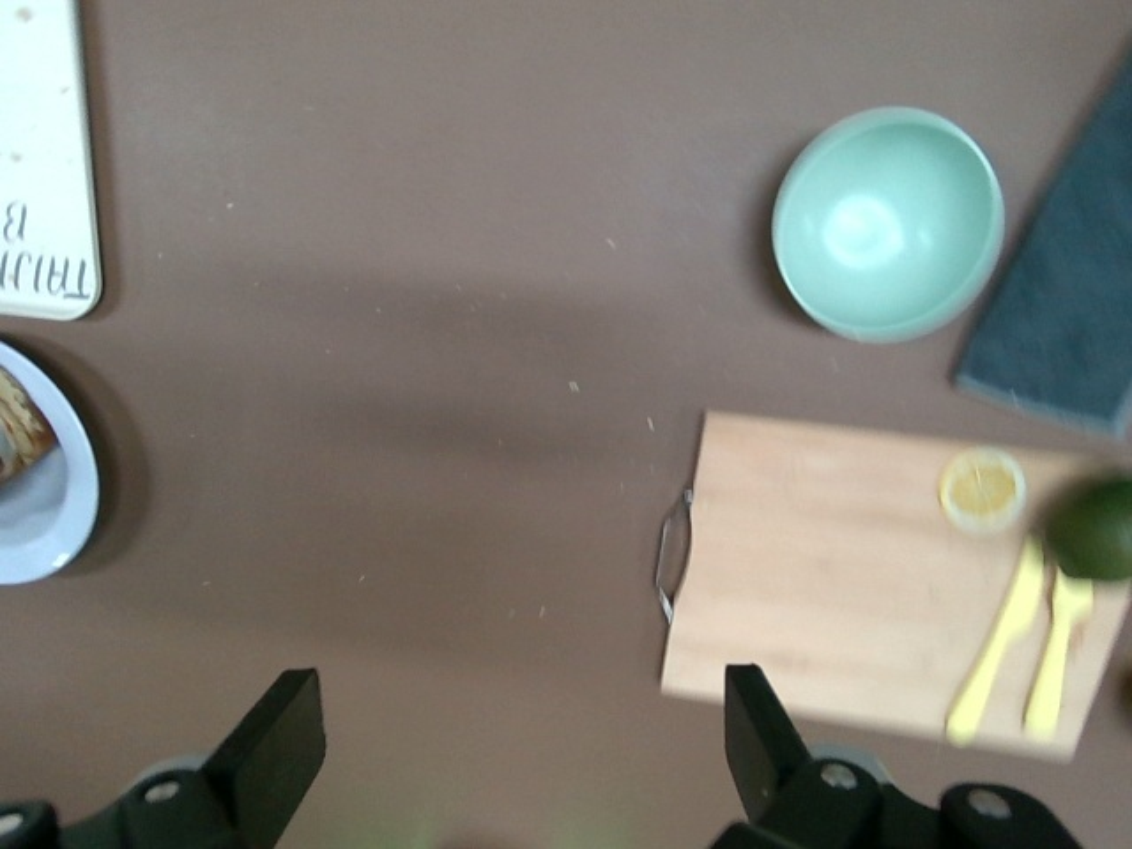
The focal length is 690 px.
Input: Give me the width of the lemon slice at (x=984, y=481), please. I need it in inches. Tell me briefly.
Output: A grasp on the lemon slice at (x=984, y=481) requires a jaw opening of about 2.3 in.
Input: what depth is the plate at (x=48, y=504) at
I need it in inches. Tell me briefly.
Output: The camera is separated from the plate at (x=48, y=504) by 22.8 in.
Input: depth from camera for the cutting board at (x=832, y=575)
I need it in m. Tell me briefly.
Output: Relative to the camera, the cutting board at (x=832, y=575) sits at a depth of 0.525 m.
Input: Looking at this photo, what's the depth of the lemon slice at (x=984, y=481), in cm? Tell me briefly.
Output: The lemon slice at (x=984, y=481) is at a depth of 49.2 cm.
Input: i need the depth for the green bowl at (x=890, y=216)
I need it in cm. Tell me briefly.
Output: The camera is separated from the green bowl at (x=890, y=216) by 45.7 cm.
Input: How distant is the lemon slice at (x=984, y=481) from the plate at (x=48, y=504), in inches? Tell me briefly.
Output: As the crow flies, the plate at (x=48, y=504) to the lemon slice at (x=984, y=481) is 29.6 in.
